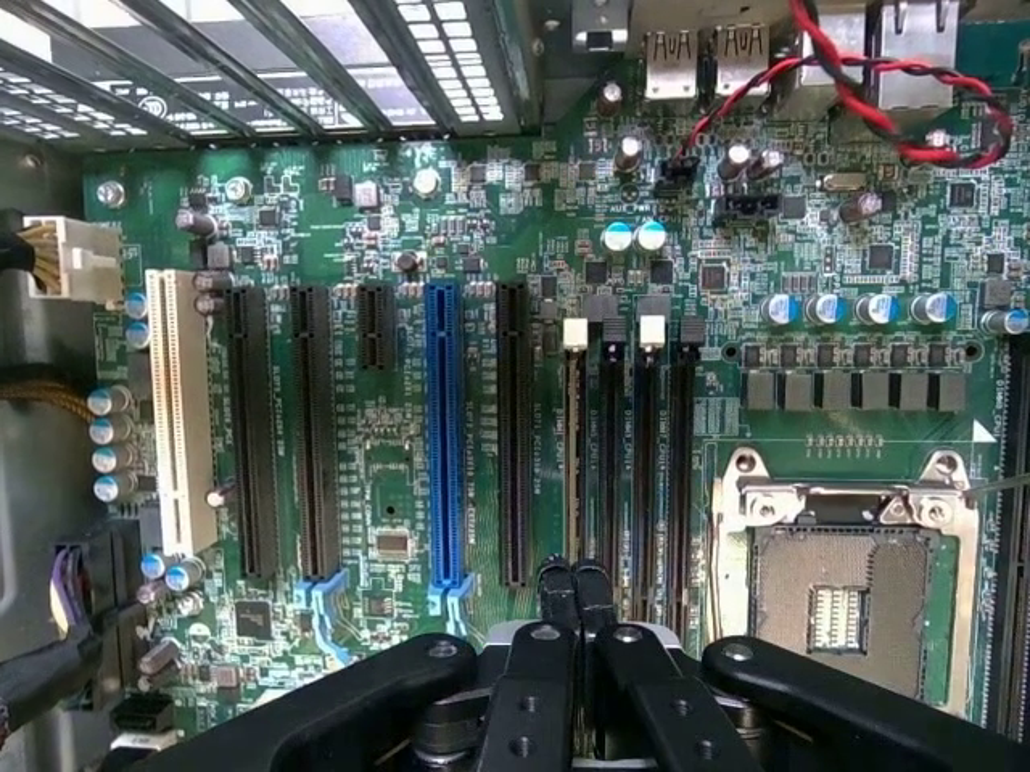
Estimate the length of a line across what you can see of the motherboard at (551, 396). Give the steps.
Real size ≈ 26.5 cm
Opposite edges: (128, 404), (1008, 389)
Apparent size = sqrt((1008 - 128)^2 + (404 - 389)^2) = 880 px
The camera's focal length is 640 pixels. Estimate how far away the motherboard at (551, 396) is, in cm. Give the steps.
Depth = focal length * real size / apparent size = 640 * 26.5 / 880 = 19.3 cm
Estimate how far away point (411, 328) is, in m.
0.19
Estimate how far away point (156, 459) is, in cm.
20.4
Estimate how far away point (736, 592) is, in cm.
18.9
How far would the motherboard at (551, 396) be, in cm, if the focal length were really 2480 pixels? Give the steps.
Depth = focal length * real size / apparent size = 2480 * 26.5 / 880 = 74.7 cm
